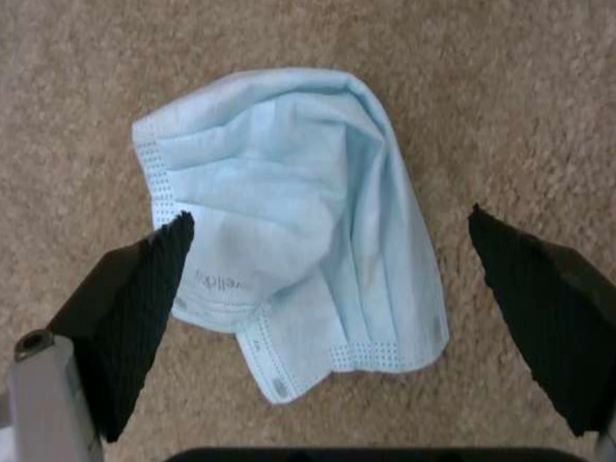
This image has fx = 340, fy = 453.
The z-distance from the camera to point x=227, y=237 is 12.9 cm.
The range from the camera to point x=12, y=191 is 16.4 cm.
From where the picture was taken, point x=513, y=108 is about 12.8 cm away.
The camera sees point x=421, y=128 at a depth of 13.4 cm.
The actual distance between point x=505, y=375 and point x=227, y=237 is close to 11.7 cm.
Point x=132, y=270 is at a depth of 8.7 cm.
